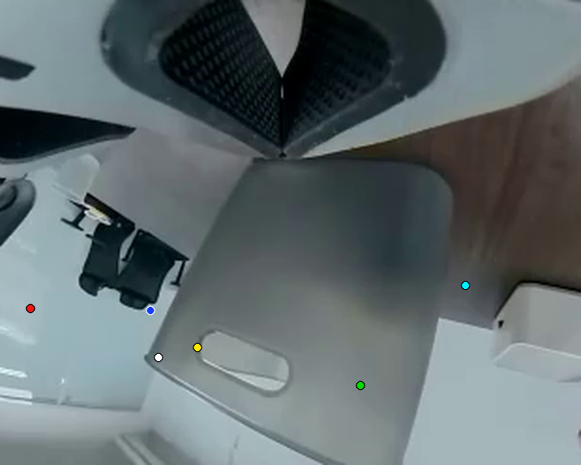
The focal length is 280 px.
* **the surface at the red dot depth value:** 191.7cm.
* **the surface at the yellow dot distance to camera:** 20.9cm.
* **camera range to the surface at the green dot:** 15.9cm.
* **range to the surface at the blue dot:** 298.4cm.
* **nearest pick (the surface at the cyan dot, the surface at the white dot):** The surface at the white dot.
